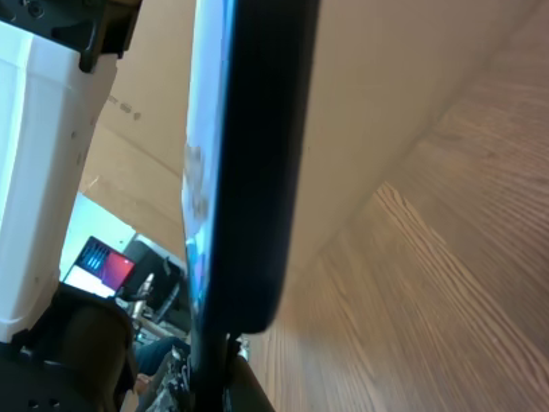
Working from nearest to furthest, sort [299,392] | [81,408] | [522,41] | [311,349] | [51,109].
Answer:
[51,109] → [81,408] → [299,392] → [311,349] → [522,41]

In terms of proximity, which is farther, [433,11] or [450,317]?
[433,11]

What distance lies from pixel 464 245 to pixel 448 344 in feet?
0.43

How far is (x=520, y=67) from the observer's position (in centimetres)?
68.8

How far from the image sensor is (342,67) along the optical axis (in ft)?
2.50

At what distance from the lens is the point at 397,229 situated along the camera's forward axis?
27.30 inches

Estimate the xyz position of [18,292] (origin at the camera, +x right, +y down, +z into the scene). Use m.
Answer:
(-0.152, 0.051, 0.240)

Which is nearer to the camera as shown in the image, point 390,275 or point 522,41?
point 390,275

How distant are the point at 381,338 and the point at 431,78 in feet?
1.51

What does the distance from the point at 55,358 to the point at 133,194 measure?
61.4 centimetres

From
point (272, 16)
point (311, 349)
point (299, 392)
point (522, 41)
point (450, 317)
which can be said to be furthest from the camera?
point (522, 41)

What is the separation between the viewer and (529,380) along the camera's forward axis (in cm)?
38.0

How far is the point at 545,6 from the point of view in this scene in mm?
741

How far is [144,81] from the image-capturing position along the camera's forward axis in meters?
0.76

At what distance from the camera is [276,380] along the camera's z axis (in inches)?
27.70

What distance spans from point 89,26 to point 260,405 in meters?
0.19

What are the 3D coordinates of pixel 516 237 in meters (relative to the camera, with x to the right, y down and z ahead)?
(0.250, 0.034, 0.490)

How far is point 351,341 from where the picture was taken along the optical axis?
1.995 feet

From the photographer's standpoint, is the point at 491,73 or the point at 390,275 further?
the point at 491,73

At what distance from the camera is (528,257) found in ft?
1.51

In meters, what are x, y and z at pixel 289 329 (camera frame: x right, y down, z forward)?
(0.025, 0.218, 0.778)

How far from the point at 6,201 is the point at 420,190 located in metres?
0.61

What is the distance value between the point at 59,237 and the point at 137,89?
0.58 metres
